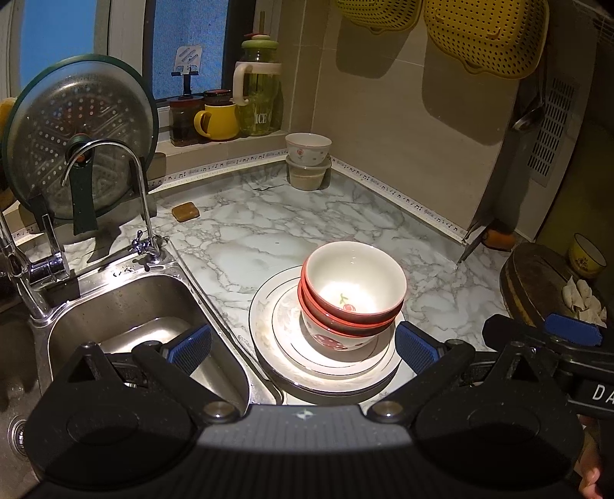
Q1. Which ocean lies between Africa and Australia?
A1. The Indian Ocean lies between Africa and Australia.

Q2. Tell me how far it is between the surface at 442,366 and the steel sink near 126,318. (Unit: cm)
A2. 55.7 cm

Q3. How distant is the surface at 528,162 from the surface at 383,31 in cm?
A3. 47.0 cm

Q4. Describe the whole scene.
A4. A marbled kitchen countertop holds a stack of bowls on plates, with two more small stacked containers in the corner behind them. A metal sink with a curved faucet is on the left, near a large round lid and a windowsill holding jars and a yellow mug. Yellow baskets hang on the tiled wall, and a black gripper fills the bottom of the view.

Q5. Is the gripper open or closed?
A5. The gripper is open.

Q6. The surface at 459,43 or the surface at 528,162: which one is farther away from the camera?
A6. the surface at 528,162

Q7. Which sits further from the lens, the surface at 442,366 or the surface at 383,31?
A7. the surface at 383,31

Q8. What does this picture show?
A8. It shows a kitchen corner with a sink and stacked dishes on a marbled counter, seen from just behind a black gripper.

